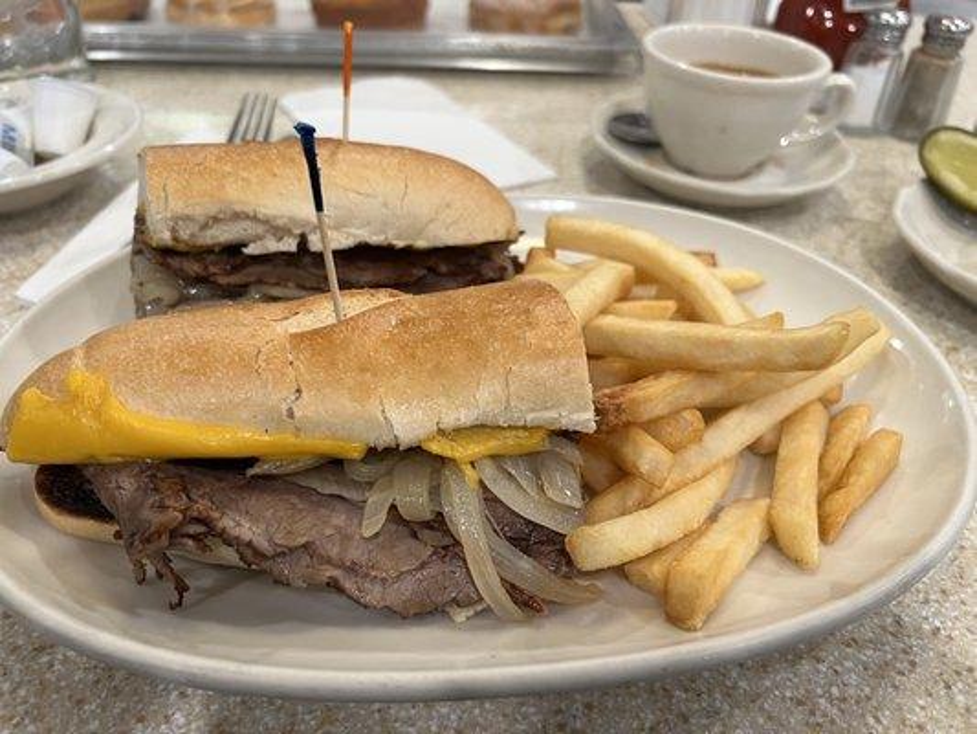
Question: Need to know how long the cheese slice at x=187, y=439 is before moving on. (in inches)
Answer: ~6.2in

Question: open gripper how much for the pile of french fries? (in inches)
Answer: ~4.4in

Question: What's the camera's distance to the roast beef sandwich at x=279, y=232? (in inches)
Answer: ~19.7in

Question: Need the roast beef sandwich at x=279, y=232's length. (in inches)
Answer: ~5.8in

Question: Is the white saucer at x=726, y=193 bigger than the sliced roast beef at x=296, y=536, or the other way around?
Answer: the sliced roast beef

